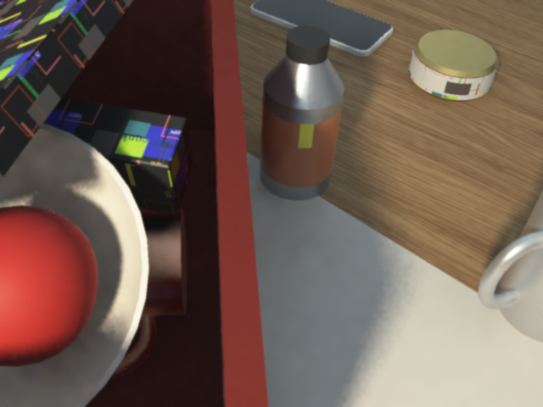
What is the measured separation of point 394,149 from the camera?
0.549 m

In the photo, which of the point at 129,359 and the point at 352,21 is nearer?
the point at 129,359

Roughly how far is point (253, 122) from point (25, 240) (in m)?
0.320

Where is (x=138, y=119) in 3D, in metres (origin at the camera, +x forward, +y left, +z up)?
(0.353, 0.075, 0.047)

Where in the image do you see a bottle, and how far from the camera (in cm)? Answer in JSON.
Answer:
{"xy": [300, 117], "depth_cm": 43.8}

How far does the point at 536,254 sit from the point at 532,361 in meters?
0.077

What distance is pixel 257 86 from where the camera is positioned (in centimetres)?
60.7

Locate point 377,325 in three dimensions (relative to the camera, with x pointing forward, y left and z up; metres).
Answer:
(0.417, -0.072, -0.083)

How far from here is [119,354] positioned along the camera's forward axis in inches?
11.37

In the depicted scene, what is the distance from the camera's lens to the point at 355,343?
40.6cm

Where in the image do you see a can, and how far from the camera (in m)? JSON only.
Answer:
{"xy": [453, 65], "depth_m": 0.586}

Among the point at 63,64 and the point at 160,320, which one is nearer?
the point at 63,64

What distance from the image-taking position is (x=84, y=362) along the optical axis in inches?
12.43

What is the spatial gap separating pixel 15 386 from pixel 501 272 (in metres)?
0.276

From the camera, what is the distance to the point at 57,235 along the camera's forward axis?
284 mm

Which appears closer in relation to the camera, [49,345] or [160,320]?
[49,345]

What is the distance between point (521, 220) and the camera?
493mm

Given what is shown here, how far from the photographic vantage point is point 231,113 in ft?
0.972

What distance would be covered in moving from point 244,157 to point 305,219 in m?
0.215
